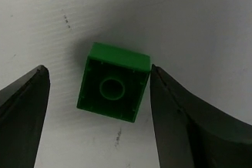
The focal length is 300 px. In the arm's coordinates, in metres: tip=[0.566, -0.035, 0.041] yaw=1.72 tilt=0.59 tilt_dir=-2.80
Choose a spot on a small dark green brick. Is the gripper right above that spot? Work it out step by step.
Small dark green brick: pixel (113, 85)
Going straight down, the gripper lands at: (100, 69)
Gap right in the image ~ 0.007 m
Gap up in the image ~ -0.010 m
Image right, in the arm's axes = (cos(yaw), sin(yaw)) = (cos(1.72), sin(1.72)) = (-0.149, 0.989)
Image up, in the arm's axes = (-sin(yaw), cos(yaw)) = (-0.989, -0.149)
Move = gap right * image right + gap up * image up = 0.007 * (-0.149, 0.989) + (-0.010) * (-0.989, -0.149) = (0.009, 0.008) m
New position = tip + move = (0.566, -0.035) + (0.009, 0.008) = (0.575, -0.027) m
Distance to move = sqrt(0.009**2 + 0.008**2) = 0.012 m
Lined up (within 0.02 m)? 0.012 < 0.02, so yes
